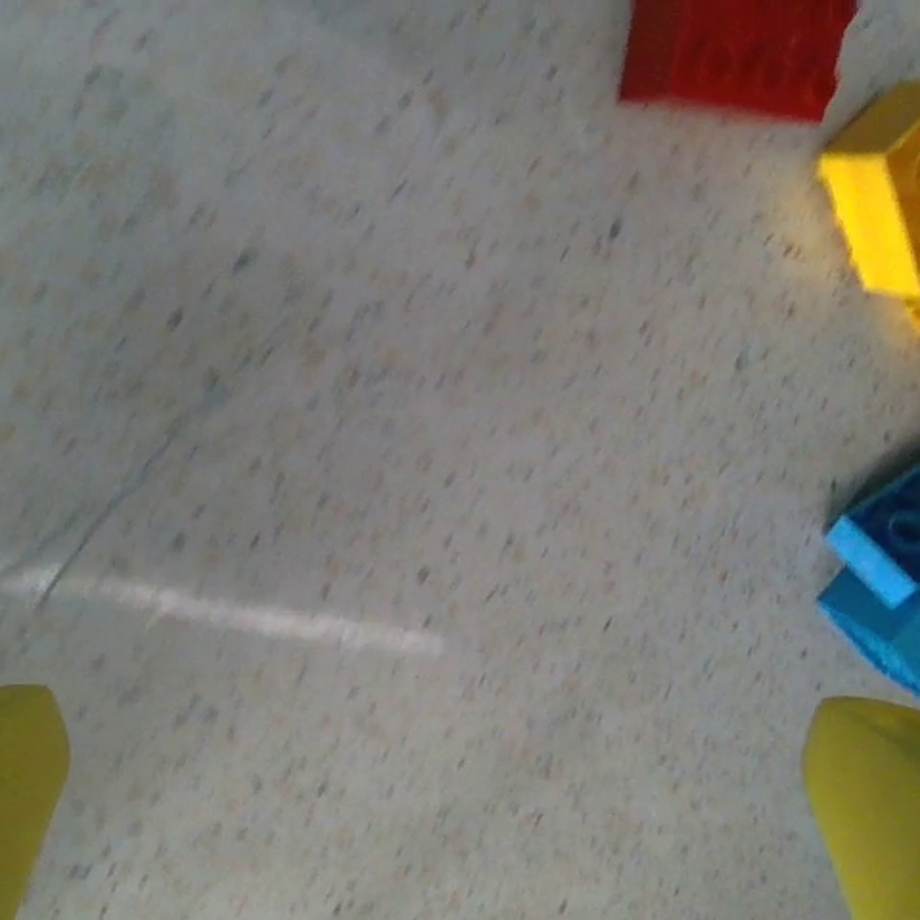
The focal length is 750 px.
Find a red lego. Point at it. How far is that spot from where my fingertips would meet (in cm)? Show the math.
Where the fingertips would meet: pixel (431, 733), depth ≈ 9.3 cm
Red lego: pixel (756, 56), depth ≈ 16.8 cm
Forward = object depth - fingertip depth = 16.8 - 9.3 = 7.5 cm
Right of the fingertips ≈ 7.5 cm
Down from the fingertips ≈ -12.6 cm
Distance = sqrt(forward^2 + right^2 + down^2) = sqrt(7.5^2 + 7.5^2 + (-12.6)^2) = 16.5 cm
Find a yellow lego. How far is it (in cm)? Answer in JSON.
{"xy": [905, 177], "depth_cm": 19.4}
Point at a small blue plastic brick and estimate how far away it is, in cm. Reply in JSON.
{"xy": [913, 528], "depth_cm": 25.3}
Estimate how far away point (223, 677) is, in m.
0.196
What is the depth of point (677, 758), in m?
0.285
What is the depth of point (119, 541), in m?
0.173
